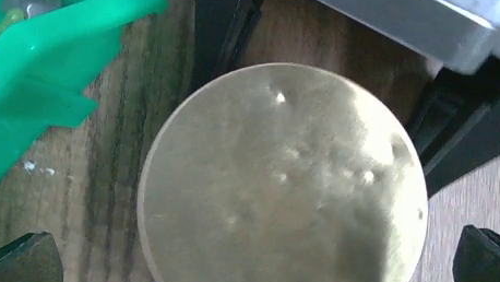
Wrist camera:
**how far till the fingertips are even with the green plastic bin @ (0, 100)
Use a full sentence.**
Only counting the approach direction, the green plastic bin @ (0, 100) is forward of the fingertip plane by 3.3 cm.

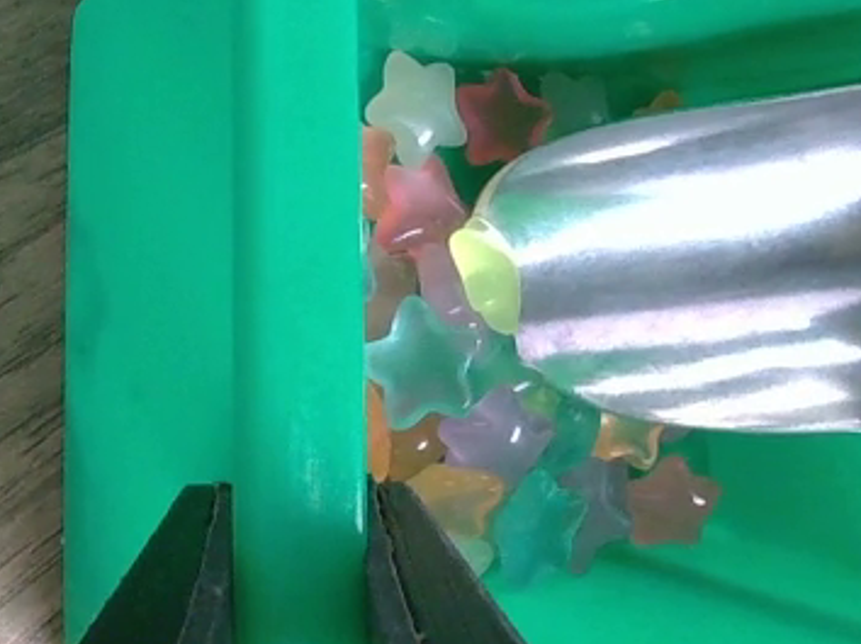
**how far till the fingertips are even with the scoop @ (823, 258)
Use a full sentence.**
Only counting the approach direction, the scoop @ (823, 258) is forward of the fingertip plane by 6.1 cm.

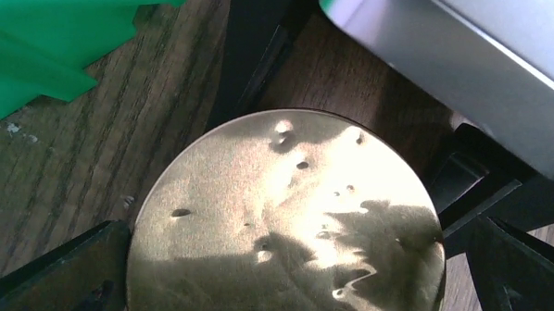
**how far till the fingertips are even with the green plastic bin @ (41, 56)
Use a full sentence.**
Only counting the approach direction, the green plastic bin @ (41, 56) is forward of the fingertip plane by 3.9 cm.

